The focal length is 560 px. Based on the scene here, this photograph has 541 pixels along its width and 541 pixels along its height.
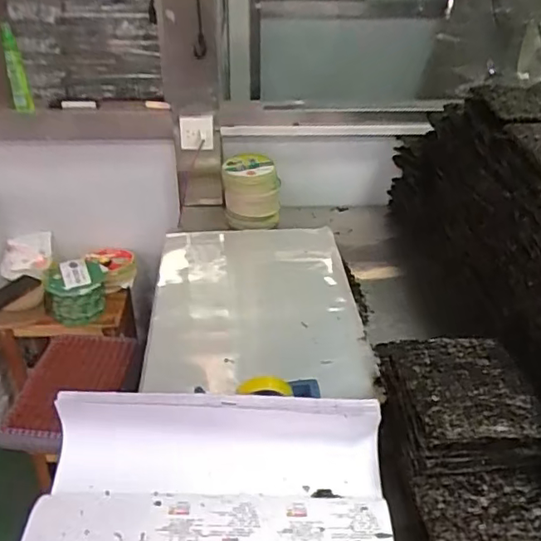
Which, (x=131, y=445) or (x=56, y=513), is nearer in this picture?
(x=56, y=513)

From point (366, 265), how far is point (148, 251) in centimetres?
64.4

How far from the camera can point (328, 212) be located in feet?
5.25

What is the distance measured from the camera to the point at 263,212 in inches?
58.01

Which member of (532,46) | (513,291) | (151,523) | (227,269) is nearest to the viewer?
(151,523)

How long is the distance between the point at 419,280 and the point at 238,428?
84.3 centimetres

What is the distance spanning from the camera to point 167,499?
30.84 inches

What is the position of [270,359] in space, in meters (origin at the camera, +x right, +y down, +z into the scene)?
(-0.001, 0.194, 1.226)

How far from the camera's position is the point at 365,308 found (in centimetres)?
122.1

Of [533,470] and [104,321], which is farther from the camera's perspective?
[104,321]

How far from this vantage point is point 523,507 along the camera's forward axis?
0.73 metres

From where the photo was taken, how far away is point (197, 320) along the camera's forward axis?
48.23 inches

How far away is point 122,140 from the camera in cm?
155.0

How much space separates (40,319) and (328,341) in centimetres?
82.6

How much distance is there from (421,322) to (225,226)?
0.60m

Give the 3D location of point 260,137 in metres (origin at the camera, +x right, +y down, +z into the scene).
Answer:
(-0.027, -0.372, 1.577)

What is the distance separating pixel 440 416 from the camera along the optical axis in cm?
75.4

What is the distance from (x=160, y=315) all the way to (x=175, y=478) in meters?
0.47

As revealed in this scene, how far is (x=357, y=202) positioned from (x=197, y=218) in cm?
49.9

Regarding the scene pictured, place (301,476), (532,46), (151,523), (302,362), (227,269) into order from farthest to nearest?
(532,46)
(227,269)
(302,362)
(301,476)
(151,523)

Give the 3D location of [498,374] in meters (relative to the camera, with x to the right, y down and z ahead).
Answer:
(0.336, 0.154, 0.832)

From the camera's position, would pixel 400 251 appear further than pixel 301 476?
Yes

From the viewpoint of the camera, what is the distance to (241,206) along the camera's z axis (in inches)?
58.02
